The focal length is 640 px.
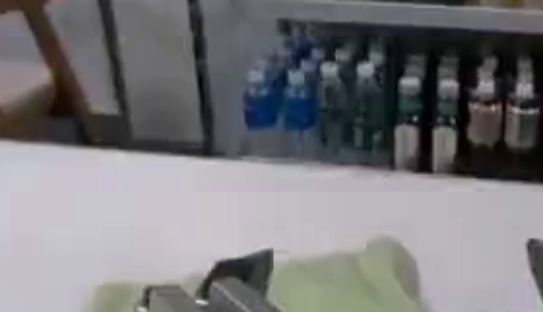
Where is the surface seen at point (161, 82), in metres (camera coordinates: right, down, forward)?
(-0.328, -0.230, 2.075)

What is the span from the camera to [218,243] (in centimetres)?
39.1

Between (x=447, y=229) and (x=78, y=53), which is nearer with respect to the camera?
(x=447, y=229)

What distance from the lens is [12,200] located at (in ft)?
1.509

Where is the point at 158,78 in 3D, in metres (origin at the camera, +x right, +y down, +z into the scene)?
(-0.339, -0.241, 2.073)

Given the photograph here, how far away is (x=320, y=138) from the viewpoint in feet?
4.216

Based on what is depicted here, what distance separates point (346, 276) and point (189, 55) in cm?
170.9

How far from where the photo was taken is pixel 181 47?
1.992m

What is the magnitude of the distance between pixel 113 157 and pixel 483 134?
82.4cm

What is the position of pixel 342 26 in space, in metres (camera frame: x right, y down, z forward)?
(0.156, -0.282, 1.386)

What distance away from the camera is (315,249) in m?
0.377

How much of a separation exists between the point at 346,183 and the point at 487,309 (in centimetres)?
15.0

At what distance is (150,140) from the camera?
2195 millimetres

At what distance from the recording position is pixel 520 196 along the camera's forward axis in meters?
0.403

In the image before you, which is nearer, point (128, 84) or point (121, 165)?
point (121, 165)

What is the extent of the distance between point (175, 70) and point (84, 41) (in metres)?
0.305

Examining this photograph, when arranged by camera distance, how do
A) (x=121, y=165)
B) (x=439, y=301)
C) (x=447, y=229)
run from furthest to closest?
1. (x=121, y=165)
2. (x=447, y=229)
3. (x=439, y=301)

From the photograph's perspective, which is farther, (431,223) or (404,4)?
(404,4)

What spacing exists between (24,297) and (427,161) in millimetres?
973

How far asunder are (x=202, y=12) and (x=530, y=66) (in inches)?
24.50

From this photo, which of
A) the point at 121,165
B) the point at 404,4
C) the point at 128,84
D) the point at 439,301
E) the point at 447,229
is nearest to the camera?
the point at 439,301

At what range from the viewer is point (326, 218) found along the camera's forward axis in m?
0.403

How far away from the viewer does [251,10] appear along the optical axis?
47.27 inches
